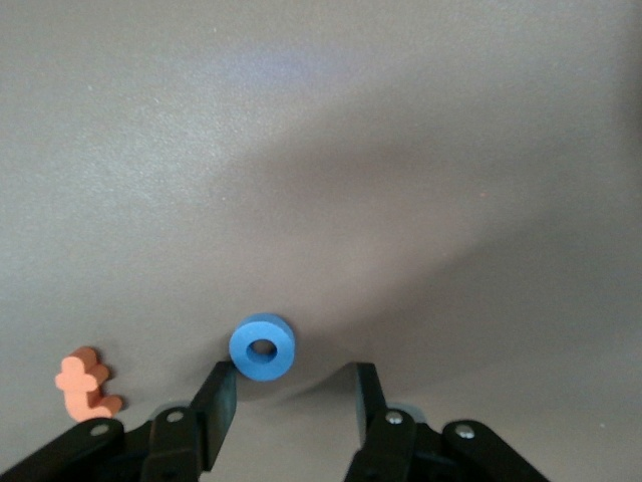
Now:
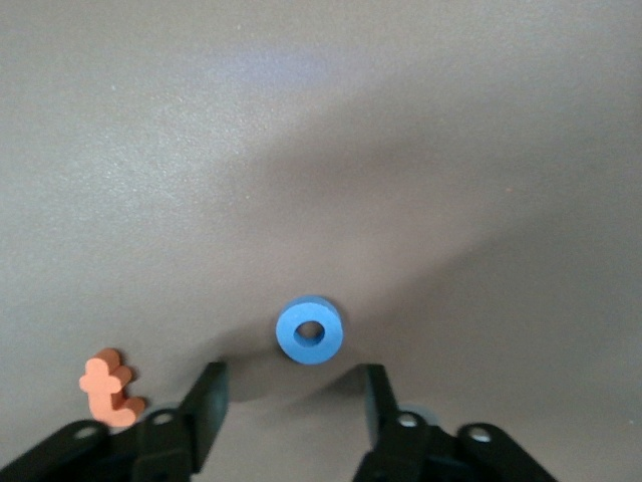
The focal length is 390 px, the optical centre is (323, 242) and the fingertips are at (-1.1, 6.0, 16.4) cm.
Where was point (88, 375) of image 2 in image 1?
[64, 373]
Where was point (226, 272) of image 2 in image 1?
[202, 273]
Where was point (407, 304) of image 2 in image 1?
[398, 305]
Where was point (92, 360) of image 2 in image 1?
[68, 359]
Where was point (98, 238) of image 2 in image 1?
[75, 237]
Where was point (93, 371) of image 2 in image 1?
[69, 369]
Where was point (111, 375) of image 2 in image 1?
[87, 373]
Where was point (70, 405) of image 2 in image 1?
[46, 403]
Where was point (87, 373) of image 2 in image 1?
[63, 371]
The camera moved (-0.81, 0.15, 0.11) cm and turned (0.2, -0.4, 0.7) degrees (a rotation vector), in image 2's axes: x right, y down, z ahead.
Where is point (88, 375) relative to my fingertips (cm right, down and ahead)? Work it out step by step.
Same point in image 1: (64, 373)
Lens distortion: small
Without the rotation = (64, 373) rotated by (-0.2, 0.4, -0.7) degrees = (69, 377)
Disparity in x = 69 - 88 = -19 px
Pixels from centre = 69 - 323 = -254 px
Depth = (focal length * move right - pixels from centre * move ahead) / disparity = (390 * (-0.81) - (-254) * 0.11) / (-19) = (-315.9 - (-27.94)) / (-19) = -287.96 / (-19) = 15.2 cm
Right of the camera = (x - centre x) * depth / focal length = (88 - 323) * 15.2 / 390 = -9.2 cm
Down from the camera = (y - centre y) * depth / focal length = (375 - 242) * 15.2 / 390 = 5.2 cm
From the fingertips = (right, down, depth) - fingertips = (-9.2, 5.2, 15.2) - (-1.1, 6.0, 16.4) = (-8.1, -0.8, -1.2) cm
Between the fingers? no
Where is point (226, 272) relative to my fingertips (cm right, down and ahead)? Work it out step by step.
Same point in image 1: (202, 273)
Lens distortion: small
Without the rotation = (202, 273) rotated by (-0.2, 0.4, -0.7) degrees = (205, 276)
Disparity in x = 205 - 226 = -21 px
Pixels from centre = 205 - 323 = -118 px
Depth = (focal length * move right - pixels from centre * move ahead) / disparity = (390 * (-0.81) - (-118) * 0.11) / (-21) = (-315.9 - (-12.98)) / (-21) = -302.92 / (-21) = 14.4 cm
Right of the camera = (x - centre x) * depth / focal length = (226 - 323) * 14.4 / 390 = -3.6 cm
Down from the camera = (y - centre y) * depth / focal length = (272 - 242) * 14.4 / 390 = 1.1 cm
From the fingertips = (right, down, depth) - fingertips = (-3.6, 1.1, 14.4) - (-1.1, 6.0, 16.4) = (-2.5, -4.9, -2.0) cm
Between the fingers? no
